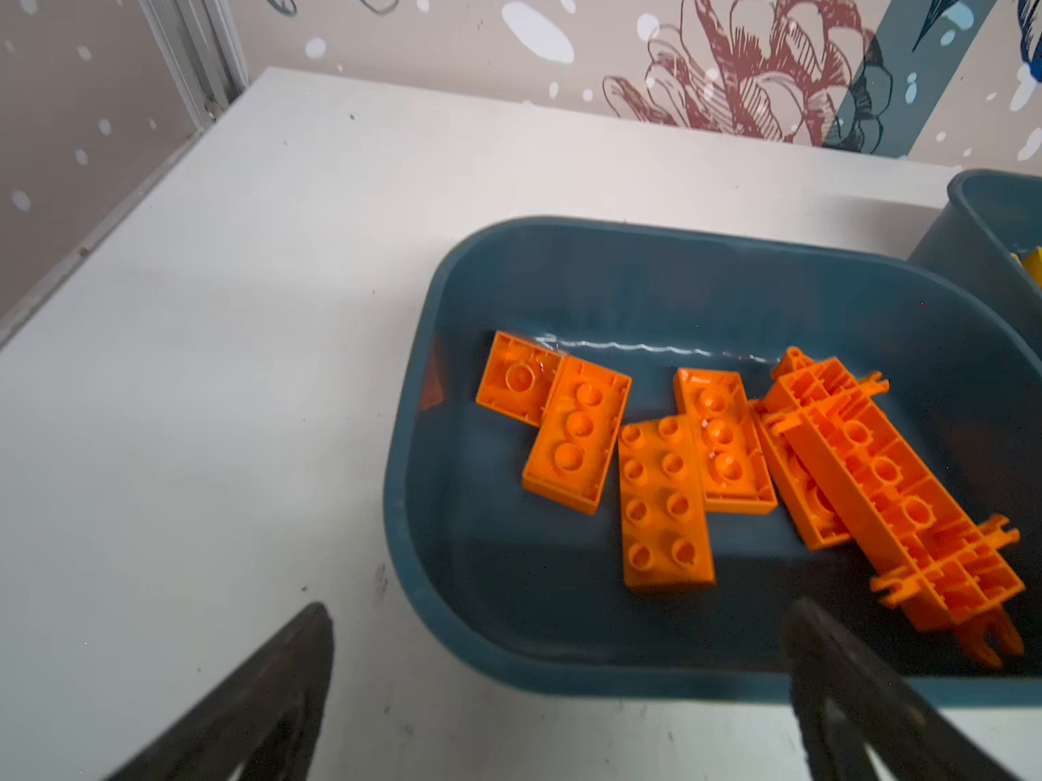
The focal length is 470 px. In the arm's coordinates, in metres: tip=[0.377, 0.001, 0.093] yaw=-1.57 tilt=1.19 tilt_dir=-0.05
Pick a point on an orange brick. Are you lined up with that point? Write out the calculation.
Orange brick: pixel (567, 466)
Spot straight below the gripper: (545, 643)
Error right in the picture: about 0.014 m
Error up in the picture: about 0.071 m
Picture right, in the arm's axes = (cos(yaw), sin(yaw)) = (cos(-1.57), sin(-1.57)) = (0.001, -1.000)
Picture up, in the arm's axes = (-sin(yaw), cos(yaw)) = (1.000, 0.001)
Move = error right * picture right + error up * picture up = 0.014 * (0.001, -1.000) + 0.071 * (1.000, 0.001) = (0.071, -0.014) m
Goal = tip + move = (0.377, 0.001) + (0.071, -0.014) = (0.448, -0.013) m
Distance to move = sqrt(0.071^2 + (-0.014)^2) = 0.072 m
Lined up (within 0.02 m)? 0.072 >= 0.02, so no
